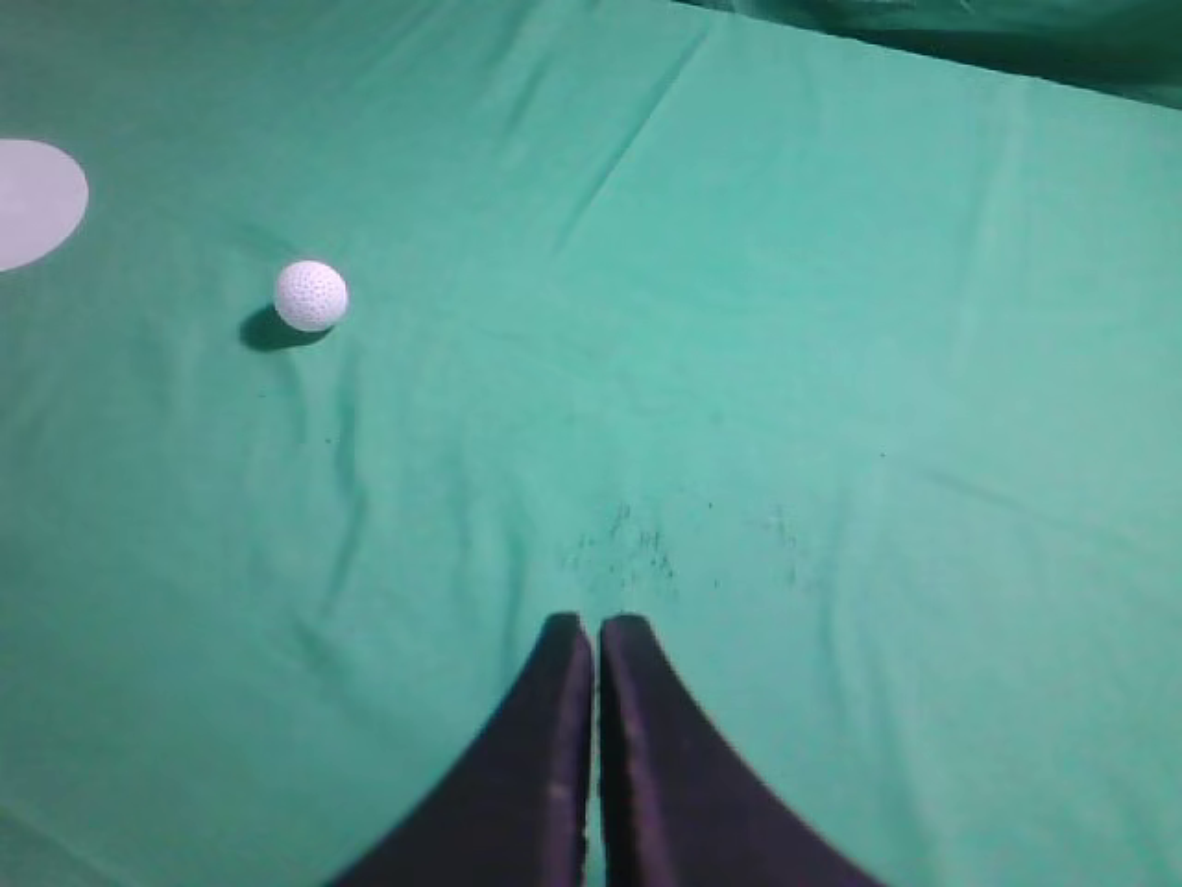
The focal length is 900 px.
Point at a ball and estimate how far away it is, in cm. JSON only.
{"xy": [309, 287], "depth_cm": 49.8}
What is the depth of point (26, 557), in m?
0.455
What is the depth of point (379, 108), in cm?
67.1
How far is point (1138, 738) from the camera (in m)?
0.379
